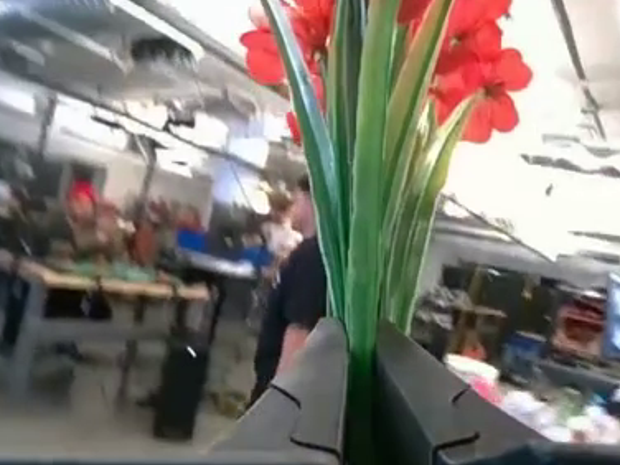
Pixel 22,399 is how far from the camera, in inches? Estimated at 123.8 inches.
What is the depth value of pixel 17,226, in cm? Looks like 329.6 centimetres.
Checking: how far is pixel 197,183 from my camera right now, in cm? I'd estimate 491.3 centimetres.
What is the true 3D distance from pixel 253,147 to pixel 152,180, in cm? The distance is about 95.2 centimetres.
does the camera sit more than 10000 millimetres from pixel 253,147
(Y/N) N
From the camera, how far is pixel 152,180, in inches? About 188.3 inches.
